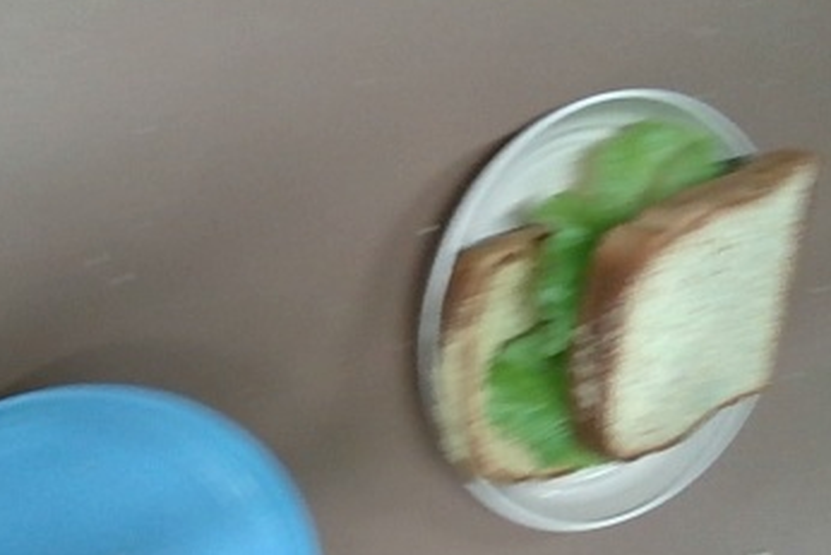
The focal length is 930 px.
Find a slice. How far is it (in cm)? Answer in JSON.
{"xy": [680, 318], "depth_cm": 38.3}
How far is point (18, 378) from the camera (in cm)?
34.9
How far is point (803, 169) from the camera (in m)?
0.40
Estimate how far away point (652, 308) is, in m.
0.37
